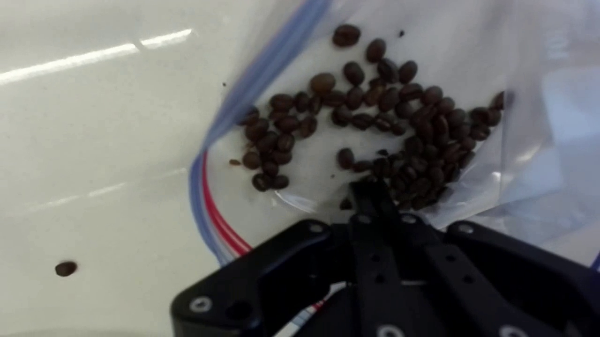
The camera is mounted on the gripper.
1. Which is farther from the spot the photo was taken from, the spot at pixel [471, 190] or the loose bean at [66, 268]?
The spot at pixel [471, 190]
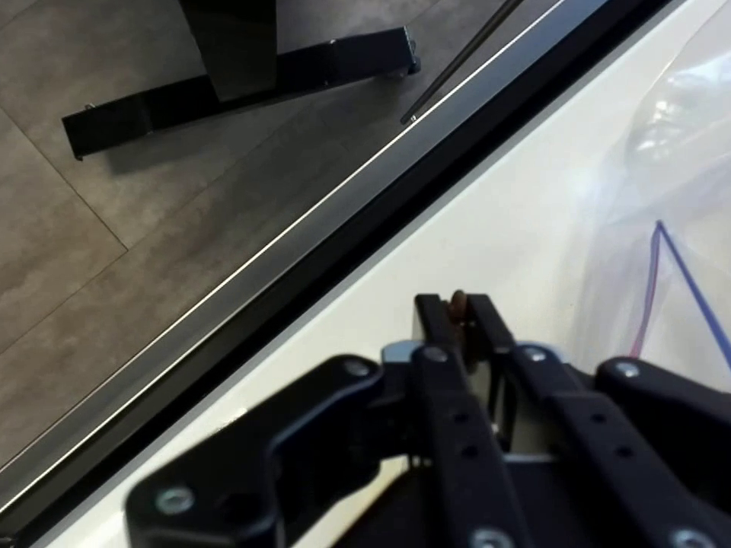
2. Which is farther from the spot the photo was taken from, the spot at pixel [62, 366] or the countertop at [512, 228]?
The spot at pixel [62, 366]
